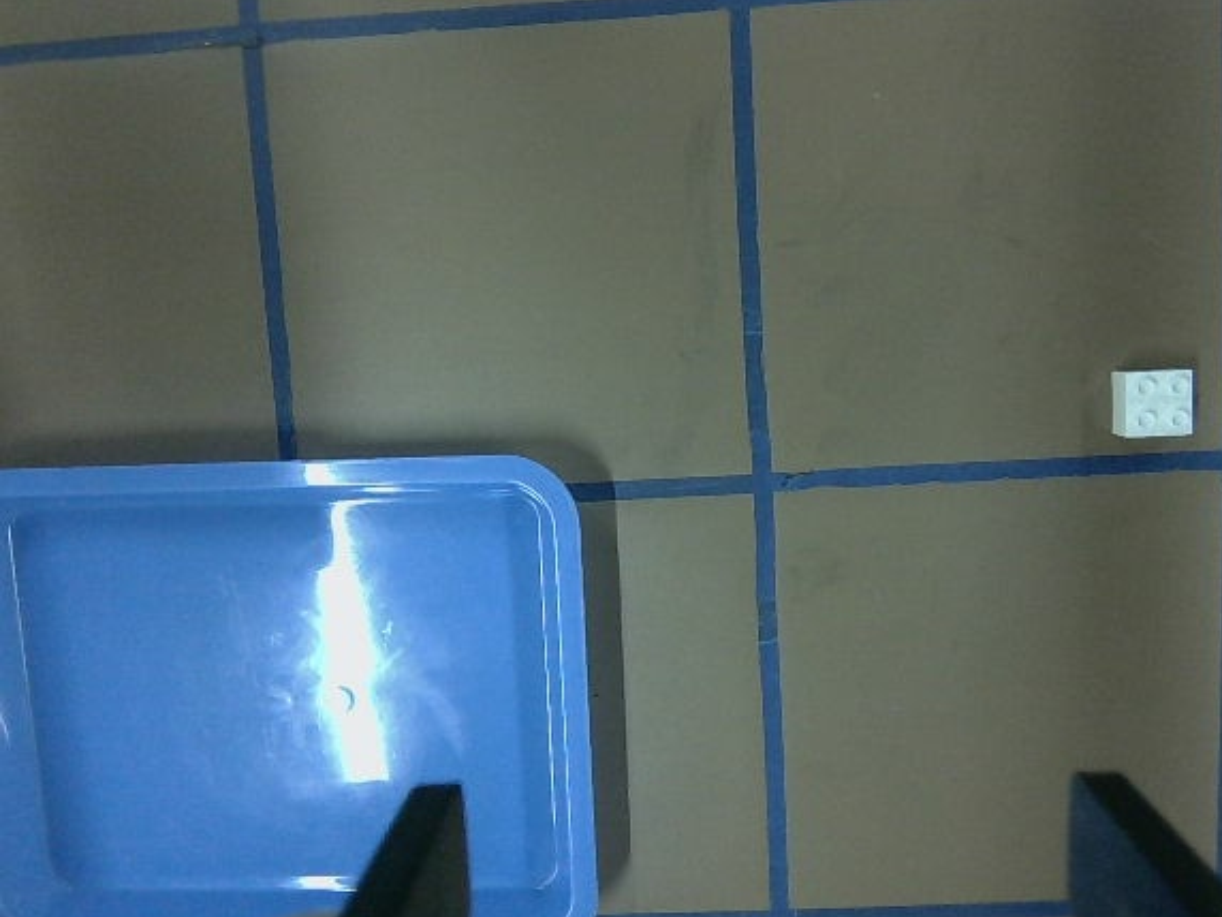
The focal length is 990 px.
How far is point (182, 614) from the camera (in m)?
0.529
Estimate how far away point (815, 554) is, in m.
0.514
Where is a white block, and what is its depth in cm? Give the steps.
Position in the image: (1150, 400)
Edges: (1114, 403), (1193, 403)
Size in pixels = 1193 - 1114 = 79 px
Real size ≈ 3.7 cm
Depth = focal length × real size / size in pixels = 990 × 3.7 / 79 = 46.4 cm
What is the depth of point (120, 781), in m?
0.541
